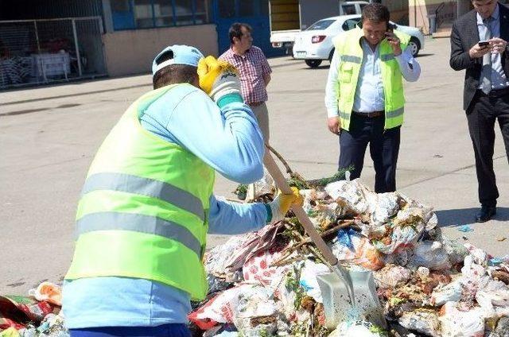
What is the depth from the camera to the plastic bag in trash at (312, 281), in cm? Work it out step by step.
Opposite edges: (323, 263), (315, 300)
Real size parallel to the image plane ≈ 20.9 cm
Size in the image = sqrt((323 - 315)^2 + (300 - 263)^2) = 38 px
Focal length ≈ 670 px
Depth = focal length * real size / size in the image = 670 * 20.9 / 38 = 368.5 cm
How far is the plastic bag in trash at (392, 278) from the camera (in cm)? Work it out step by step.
Opposite edges: (373, 277), (411, 272)
Real size parallel to the image plane ≈ 22.3 cm
Size in the image = sqrt((411 - 373)^2 + (277 - 272)^2) = 38 px
Depth = focal length * real size / size in the image = 670 * 22.3 / 38 = 393.2 cm
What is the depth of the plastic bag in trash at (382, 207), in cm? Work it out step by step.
Opposite edges: (380, 193), (380, 225)
Real size parallel to the image plane ≈ 20.7 cm
Size in the image = 225 - 193 = 32 px
Depth = focal length * real size / size in the image = 670 * 20.7 / 32 = 433.4 cm
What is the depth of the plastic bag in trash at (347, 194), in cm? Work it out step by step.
Opposite edges: (326, 185), (371, 212)
Real size parallel to the image plane ≈ 34.6 cm
Size in the image = sqrt((371 - 326)^2 + (212 - 185)^2) = 52 px
Depth = focal length * real size / size in the image = 670 * 34.6 / 52 = 445.8 cm
